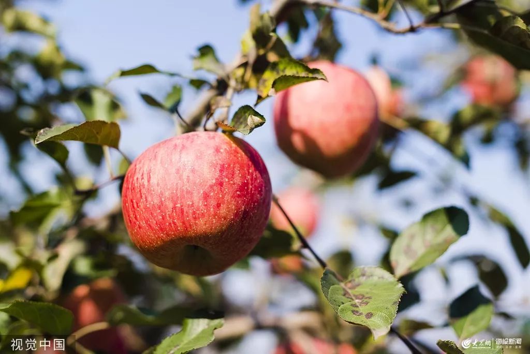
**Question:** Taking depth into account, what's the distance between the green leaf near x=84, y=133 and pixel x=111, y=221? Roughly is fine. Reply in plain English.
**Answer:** Straight line: 168 mm.

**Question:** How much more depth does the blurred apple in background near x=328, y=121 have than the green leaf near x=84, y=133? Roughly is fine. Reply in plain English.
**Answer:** Depth difference is 108 mm.

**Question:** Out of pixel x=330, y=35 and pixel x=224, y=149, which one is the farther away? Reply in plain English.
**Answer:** The farther one is pixel x=330, y=35.

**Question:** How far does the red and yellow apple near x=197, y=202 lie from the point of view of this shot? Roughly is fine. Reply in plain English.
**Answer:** Depth: 415 mm.

